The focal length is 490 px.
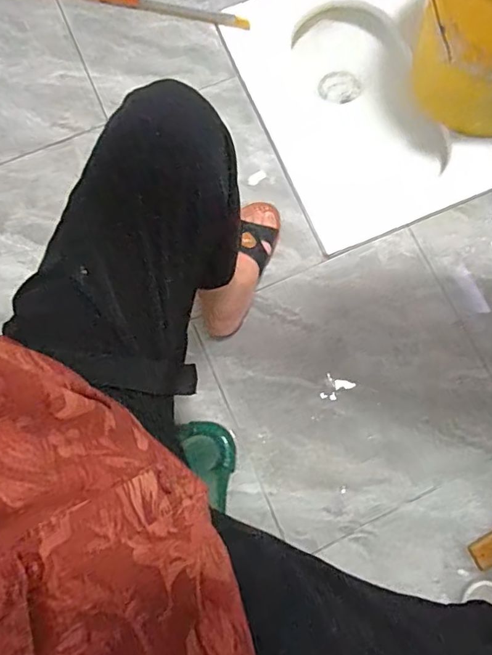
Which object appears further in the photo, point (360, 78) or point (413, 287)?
point (360, 78)

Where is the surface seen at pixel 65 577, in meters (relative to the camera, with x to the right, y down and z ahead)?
(-0.069, 0.099, 0.219)

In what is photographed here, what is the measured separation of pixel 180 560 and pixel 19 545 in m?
0.075

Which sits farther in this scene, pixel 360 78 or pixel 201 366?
pixel 360 78

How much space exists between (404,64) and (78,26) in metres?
0.630

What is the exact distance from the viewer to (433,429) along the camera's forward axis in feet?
2.457

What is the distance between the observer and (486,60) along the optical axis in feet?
2.027

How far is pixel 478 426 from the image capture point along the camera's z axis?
74.2 cm

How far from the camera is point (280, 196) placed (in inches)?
33.53

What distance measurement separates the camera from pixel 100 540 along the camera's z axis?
0.761 ft

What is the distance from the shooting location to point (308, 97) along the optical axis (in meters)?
1.039

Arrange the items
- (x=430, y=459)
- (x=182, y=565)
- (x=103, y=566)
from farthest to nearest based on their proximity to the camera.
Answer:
(x=430, y=459), (x=182, y=565), (x=103, y=566)

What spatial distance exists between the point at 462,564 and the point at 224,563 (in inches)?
23.32

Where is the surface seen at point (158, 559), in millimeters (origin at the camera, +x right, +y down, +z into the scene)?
(-38, 107, 247)

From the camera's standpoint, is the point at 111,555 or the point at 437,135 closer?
the point at 111,555

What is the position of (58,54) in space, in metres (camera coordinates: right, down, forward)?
(-0.339, -0.511, 0.946)

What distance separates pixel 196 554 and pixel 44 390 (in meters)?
0.113

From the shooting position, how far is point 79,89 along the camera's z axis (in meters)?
0.936

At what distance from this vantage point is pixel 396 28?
3.052 feet

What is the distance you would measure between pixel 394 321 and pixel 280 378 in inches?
8.28

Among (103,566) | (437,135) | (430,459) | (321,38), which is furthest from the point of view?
(321,38)

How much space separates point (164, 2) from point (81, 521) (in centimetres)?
101.4

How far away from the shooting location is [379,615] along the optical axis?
47.4cm
